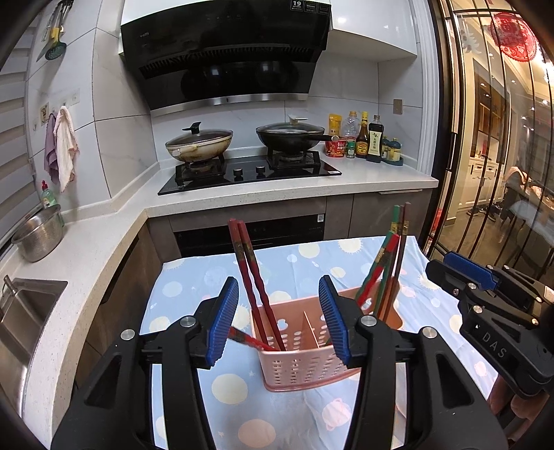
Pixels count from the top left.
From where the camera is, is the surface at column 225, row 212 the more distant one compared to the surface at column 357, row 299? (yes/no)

yes

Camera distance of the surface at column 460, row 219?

204.7 cm

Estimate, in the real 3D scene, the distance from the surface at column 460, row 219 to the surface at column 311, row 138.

262.0 cm

